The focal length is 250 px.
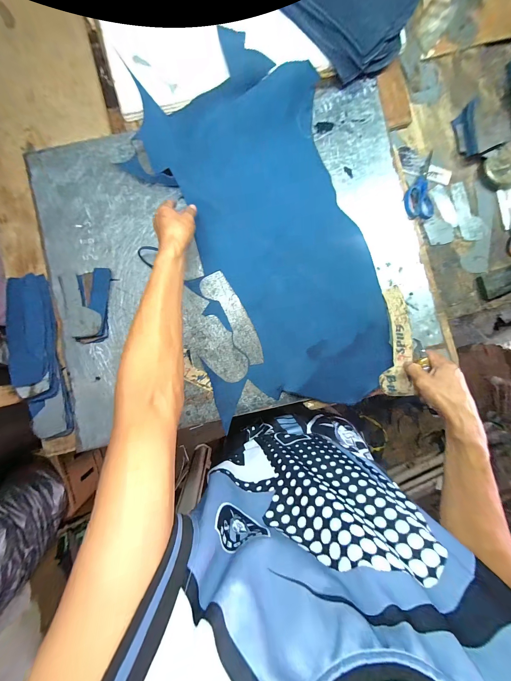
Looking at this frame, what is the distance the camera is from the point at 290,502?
29.8cm

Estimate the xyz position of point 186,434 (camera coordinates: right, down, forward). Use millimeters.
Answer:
(-398, 545, 1423)

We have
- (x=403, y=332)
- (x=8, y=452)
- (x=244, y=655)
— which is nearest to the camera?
(x=244, y=655)

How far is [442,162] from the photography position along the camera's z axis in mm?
536

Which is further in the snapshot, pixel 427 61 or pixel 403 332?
pixel 427 61

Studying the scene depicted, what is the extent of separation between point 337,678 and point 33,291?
67.0cm

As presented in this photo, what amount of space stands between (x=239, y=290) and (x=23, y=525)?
1.184m

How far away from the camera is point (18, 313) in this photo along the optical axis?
474mm

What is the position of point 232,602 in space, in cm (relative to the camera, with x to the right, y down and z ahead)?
(-1.6, 17.8, 16.7)

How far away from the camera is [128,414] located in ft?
0.819

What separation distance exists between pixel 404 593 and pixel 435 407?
0.882 ft

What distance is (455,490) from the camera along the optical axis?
1.128ft

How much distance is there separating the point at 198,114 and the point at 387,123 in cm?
39.7

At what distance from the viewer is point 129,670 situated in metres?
0.130

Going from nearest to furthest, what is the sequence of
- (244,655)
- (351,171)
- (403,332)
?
(244,655)
(403,332)
(351,171)

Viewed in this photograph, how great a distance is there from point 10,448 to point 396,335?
4.666 feet

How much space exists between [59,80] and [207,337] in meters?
0.598

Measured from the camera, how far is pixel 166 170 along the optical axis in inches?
19.29

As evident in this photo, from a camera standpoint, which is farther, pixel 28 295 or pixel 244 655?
pixel 28 295

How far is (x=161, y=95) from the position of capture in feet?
1.664

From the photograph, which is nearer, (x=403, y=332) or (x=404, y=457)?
(x=403, y=332)

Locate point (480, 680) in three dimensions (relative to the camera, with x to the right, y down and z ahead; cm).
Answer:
(12.9, 19.5, 14.1)

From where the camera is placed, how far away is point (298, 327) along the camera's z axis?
19.72 inches
